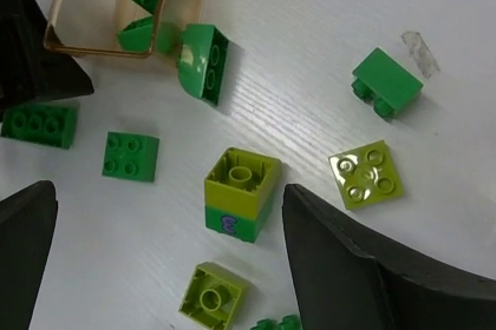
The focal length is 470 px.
Getting the square green brick at 365,170 to the curved dark green lego at 45,125 means moving it which way on screen, right or left?
A: right
B: left
B
Is the square green brick at 365,170 too broad to fit between fingers with a 1 centimetre opening?
A: Yes
B: No
A
